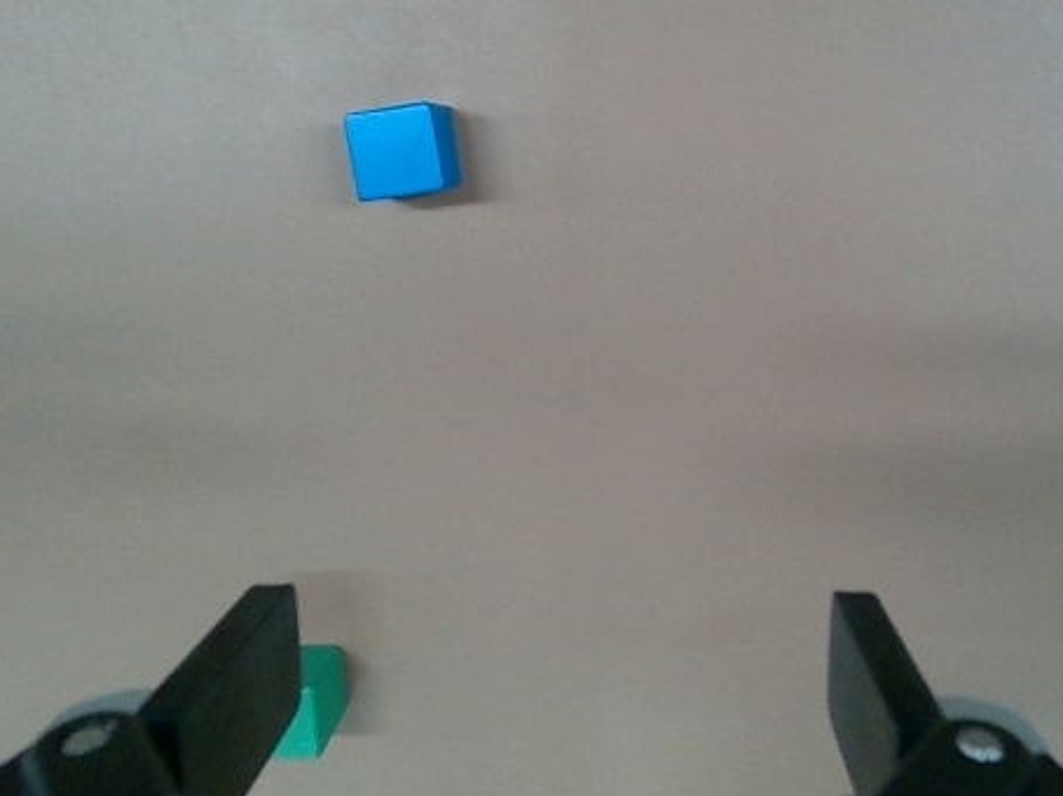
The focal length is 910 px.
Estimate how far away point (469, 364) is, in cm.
56.4
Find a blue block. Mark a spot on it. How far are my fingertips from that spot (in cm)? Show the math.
Where the fingertips would meet: at (573, 614), depth ~ 16.4 cm
Blue block: at (401, 146), depth ~ 50.1 cm
Ahead = object depth - fingertip depth = 50.1 - 16.4 = 33.7 cm
Right of the fingertips ~ -11.7 cm
Down from the fingertips ~ -13.6 cm
Straight-line distance = sqrt(ahead**2 + right**2 + down**2) = sqrt(33.7**2 + (-11.7)**2 + (-13.6)**2) = 38.2 cm
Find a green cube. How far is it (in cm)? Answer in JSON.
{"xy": [324, 668], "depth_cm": 57.6}
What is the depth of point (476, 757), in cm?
60.7
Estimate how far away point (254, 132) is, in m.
0.545
